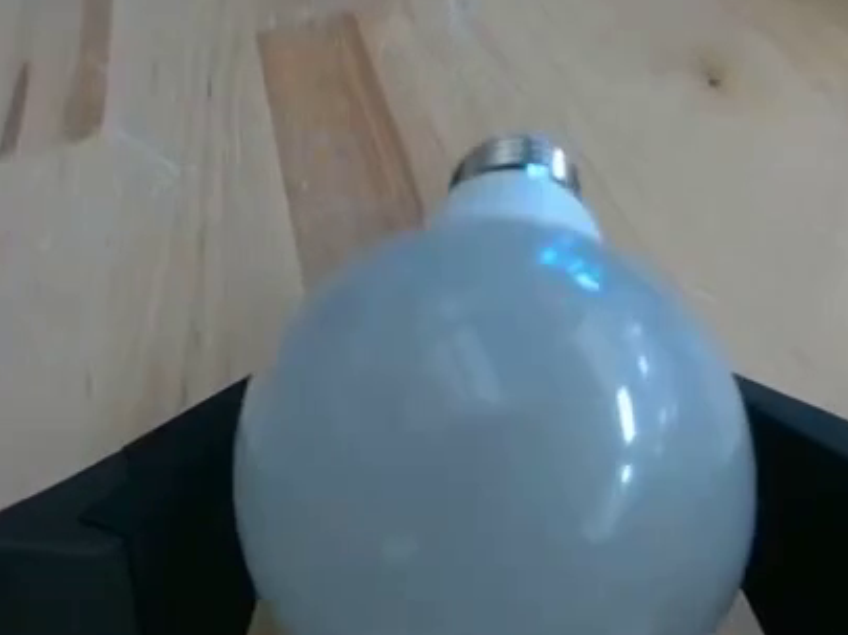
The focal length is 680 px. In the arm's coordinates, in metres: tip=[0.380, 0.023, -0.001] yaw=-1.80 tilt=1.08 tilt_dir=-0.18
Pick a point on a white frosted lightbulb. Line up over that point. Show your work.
White frosted lightbulb: pixel (495, 470)
Spot straight below the gripper: (493, 392)
Offset right in the picture ≈ -0.001 m
Offset up in the picture ≈ -0.029 m
Picture right, in the arm's axes = (cos(yaw), sin(yaw)) = (cos(-1.80), sin(-1.80)) = (-0.227, -0.974)
Picture up, in the arm's axes = (-sin(yaw), cos(yaw)) = (0.974, -0.227)
Move = offset right × picture right + offset up × picture up = -0.001 × (-0.227, -0.974) + (-0.029) × (0.974, -0.227) = (-0.028, 0.008) m
New position = tip + move = (0.380, 0.023) + (-0.028, 0.008) = (0.352, 0.031) m
Length of the move = √((-0.028)² + 0.008²) = 0.029 m
Lined up before moving (within 0.02 m)? 0.029 ≥ 0.02, so no
